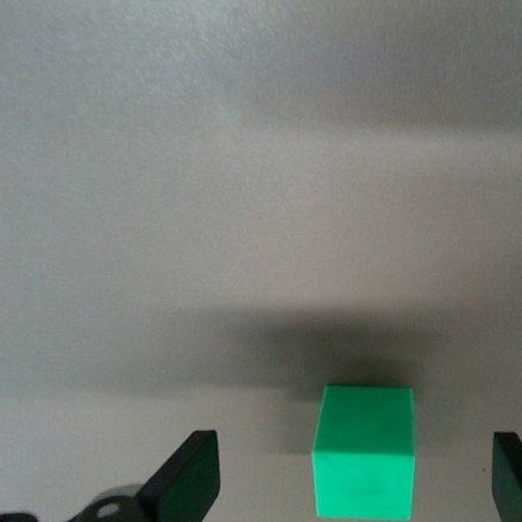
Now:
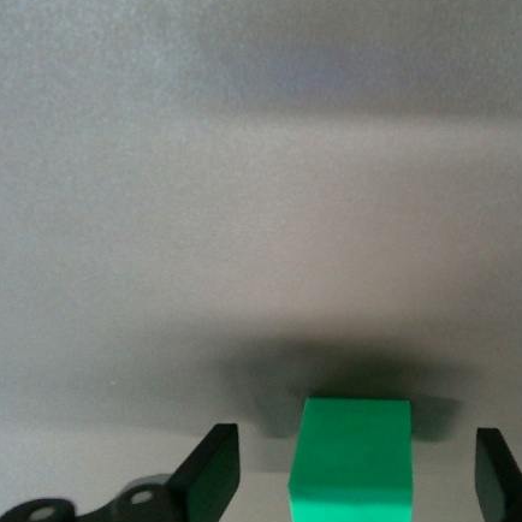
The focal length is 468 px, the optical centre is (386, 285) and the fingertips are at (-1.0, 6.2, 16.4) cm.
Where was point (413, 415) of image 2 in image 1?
[415, 394]
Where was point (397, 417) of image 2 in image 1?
[402, 401]
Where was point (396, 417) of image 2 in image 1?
[401, 401]
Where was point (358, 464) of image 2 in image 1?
[368, 433]
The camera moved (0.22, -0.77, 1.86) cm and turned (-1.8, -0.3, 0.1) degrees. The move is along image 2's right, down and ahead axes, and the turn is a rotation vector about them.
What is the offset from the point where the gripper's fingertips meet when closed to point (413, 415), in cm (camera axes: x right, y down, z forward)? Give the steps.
Same point in image 1: (415, 394)
Lens distortion: small
With the camera's turn undone = (415, 394) rotated by (1.8, 0.3, -0.1) degrees = (417, 379)
Disparity in y = 379 - 415 = -36 px
Pixels from centre = 379 - 285 = 94 px
Depth = (focal length * move down - pixels from centre * move ahead) / disparity = (468 * (-0.77) - 94 * 1.86) / (-36) = (-360.36 - 174.84) / (-36) = -535.2 / (-36) = 14.9 cm
Right of the camera = (x - centre x) * depth / focal length = (413 - 386) * 14.9 / 468 = 0.9 cm
Down from the camera = (y - centre y) * depth / focal length = (415 - 285) * 14.9 / 468 = 4.1 cm
From the fingertips = (right, down, depth) - fingertips = (0.9, 4.1, 14.9) - (-1.0, 6.2, 16.4) = (1.9, -2.1, -1.5) cm
If I closed now, would that point be between the fingertips? no
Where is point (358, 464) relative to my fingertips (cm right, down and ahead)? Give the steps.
Same point in image 1: (368, 433)
Lens distortion: small
With the camera's turn undone = (368, 433) rotated by (1.8, 0.3, -0.1) degrees = (371, 417)
Disparity in y = 417 - 464 = -47 px
Pixels from centre = 417 - 285 = 132 px
Depth = (focal length * move down - pixels from centre * move ahead) / disparity = (468 * (-0.77) - 132 * 1.86) / (-47) = (-360.36 - 245.52) / (-47) = -605.88 / (-47) = 12.9 cm
Right of the camera = (x - centre x) * depth / focal length = (358 - 386) * 12.9 / 468 = -0.8 cm
Down from the camera = (y - centre y) * depth / focal length = (464 - 285) * 12.9 / 468 = 4.9 cm
From the fingertips = (right, down, depth) - fingertips = (-0.8, 4.9, 12.9) - (-1.0, 6.2, 16.4) = (0.2, -1.3, -3.5) cm
If I closed now, would that point be between the fingertips? maybe
